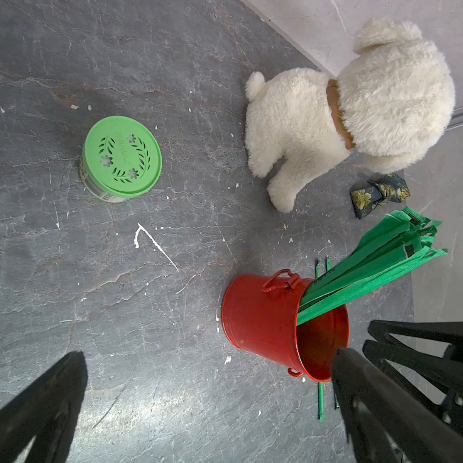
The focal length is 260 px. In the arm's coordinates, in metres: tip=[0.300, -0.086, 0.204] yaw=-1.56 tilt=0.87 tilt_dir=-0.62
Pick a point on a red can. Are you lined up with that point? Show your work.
Red can: pixel (257, 317)
Spot straight below the gripper: (98, 313)
Gap right in the picture: about 0.147 m
Gap up in the picture: about -0.009 m
Picture right, in the arm's axes = (cos(yaw), sin(yaw)) = (cos(-1.56), sin(-1.56)) = (0.011, -1.000)
Picture up, in the arm's axes = (-sin(yaw), cos(yaw)) = (1.000, 0.011)
Move = gap right * picture right + gap up * picture up = 0.147 * (0.011, -1.000) + (-0.009) * (1.000, 0.011) = (-0.007, -0.147) m
Target = tip + move = (0.300, -0.086) + (-0.007, -0.147) = (0.293, -0.233) m
Length of the move = sqrt((-0.007)^2 + (-0.147)^2) = 0.147 m
Lined up (within 0.02 m)? 0.147 >= 0.02, so no
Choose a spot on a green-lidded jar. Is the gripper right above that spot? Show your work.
Green-lidded jar: pixel (123, 157)
Spot straight below the gripper: (98, 313)
Gap right in the picture: about -0.001 m
Gap up in the picture: about 0.128 m
Picture right, in the arm's axes = (cos(yaw), sin(yaw)) = (cos(-1.56), sin(-1.56)) = (0.011, -1.000)
Picture up, in the arm's axes = (-sin(yaw), cos(yaw)) = (1.000, 0.011)
Move = gap right * picture right + gap up * picture up = -0.001 * (0.011, -1.000) + 0.128 * (1.000, 0.011) = (0.128, 0.002) m
Target = tip + move = (0.300, -0.086) + (0.128, 0.002) = (0.428, -0.084) m
Length of the move = sqrt(0.128^2 + 0.002^2) = 0.128 m
Lined up (within 0.02 m)? 0.128 >= 0.02, so no
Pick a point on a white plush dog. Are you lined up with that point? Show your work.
White plush dog: pixel (361, 112)
Spot straight below the gripper: (98, 313)
Gap right in the picture: about 0.227 m
Gap up in the picture: about 0.198 m
Picture right, in the arm's axes = (cos(yaw), sin(yaw)) = (cos(-1.56), sin(-1.56)) = (0.011, -1.000)
Picture up, in the arm's axes = (-sin(yaw), cos(yaw)) = (1.000, 0.011)
Move = gap right * picture right + gap up * picture up = 0.227 * (0.011, -1.000) + 0.198 * (1.000, 0.011) = (0.200, -0.225) m
Target = tip + move = (0.300, -0.086) + (0.200, -0.225) = (0.500, -0.311) m
Length of the move = sqrt(0.200^2 + (-0.225)^2) = 0.301 m
Lined up (within 0.02 m)? 0.301 >= 0.02, so no
